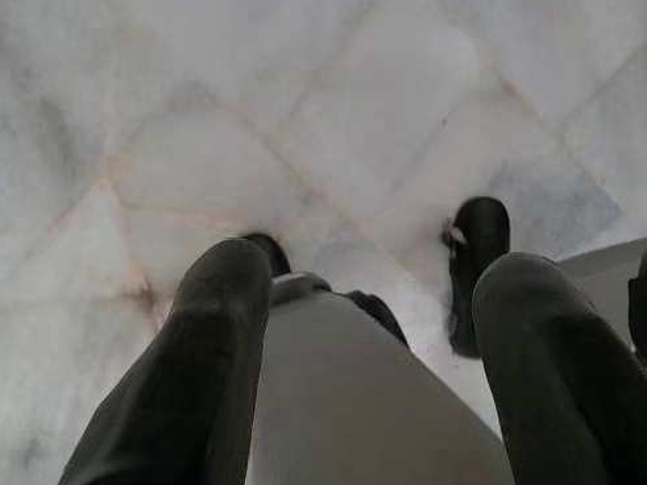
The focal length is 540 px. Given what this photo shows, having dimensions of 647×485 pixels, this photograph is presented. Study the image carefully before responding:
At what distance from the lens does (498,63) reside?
0.643 meters

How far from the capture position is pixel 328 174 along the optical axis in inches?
24.57

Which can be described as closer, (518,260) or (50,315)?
(518,260)

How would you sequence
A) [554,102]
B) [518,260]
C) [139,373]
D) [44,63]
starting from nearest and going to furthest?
[139,373]
[518,260]
[44,63]
[554,102]

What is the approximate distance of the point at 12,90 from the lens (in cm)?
57.7

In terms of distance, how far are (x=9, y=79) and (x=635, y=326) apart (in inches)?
24.50

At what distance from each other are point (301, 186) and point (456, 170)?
18.8 cm

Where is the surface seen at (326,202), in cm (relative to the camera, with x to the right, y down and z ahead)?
(0.3, -4.6, 62.6)

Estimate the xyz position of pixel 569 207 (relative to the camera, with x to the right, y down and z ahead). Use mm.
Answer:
(309, -44, 668)

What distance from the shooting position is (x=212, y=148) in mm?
604

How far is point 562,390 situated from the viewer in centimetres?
6.6

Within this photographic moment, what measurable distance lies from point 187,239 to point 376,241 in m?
0.216

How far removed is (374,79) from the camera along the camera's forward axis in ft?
2.048

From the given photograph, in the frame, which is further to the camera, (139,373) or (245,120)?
(245,120)

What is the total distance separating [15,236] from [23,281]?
0.049 m

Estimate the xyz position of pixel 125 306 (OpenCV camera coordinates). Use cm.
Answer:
(-22.1, 7.2, 60.3)

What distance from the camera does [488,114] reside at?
64.5 centimetres

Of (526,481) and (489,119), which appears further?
(489,119)

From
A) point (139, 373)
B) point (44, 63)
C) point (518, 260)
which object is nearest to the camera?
point (139, 373)

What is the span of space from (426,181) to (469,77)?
13.4cm

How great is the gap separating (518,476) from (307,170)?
0.554 metres

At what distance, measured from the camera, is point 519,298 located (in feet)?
0.284

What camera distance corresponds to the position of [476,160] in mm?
646
